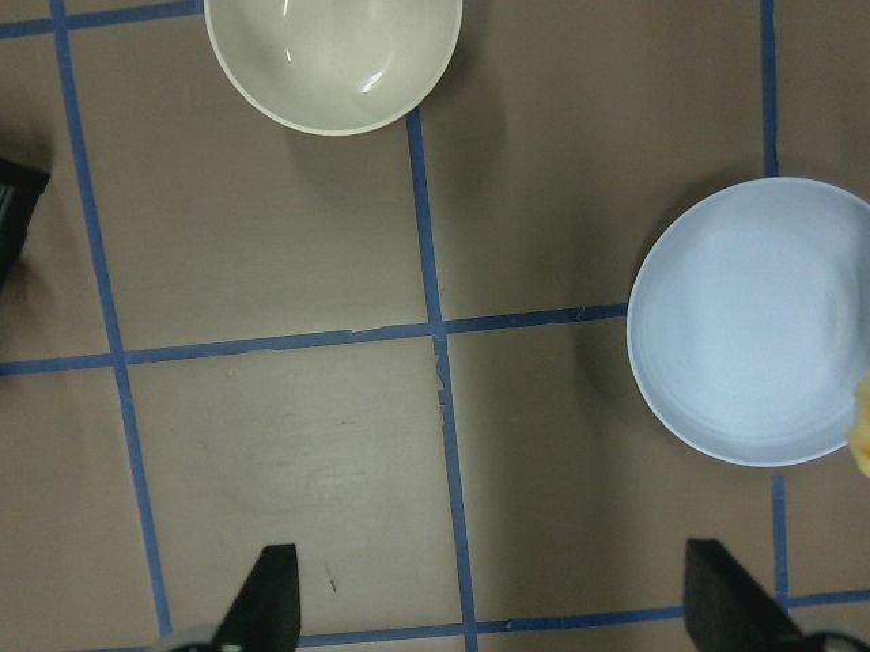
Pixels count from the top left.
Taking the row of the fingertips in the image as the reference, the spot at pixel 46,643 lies below it.
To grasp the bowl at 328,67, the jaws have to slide left.
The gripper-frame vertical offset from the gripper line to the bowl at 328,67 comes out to 8.0in up.
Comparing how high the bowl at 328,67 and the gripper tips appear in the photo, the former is higher.
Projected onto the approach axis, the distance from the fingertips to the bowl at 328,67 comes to 11.5in.
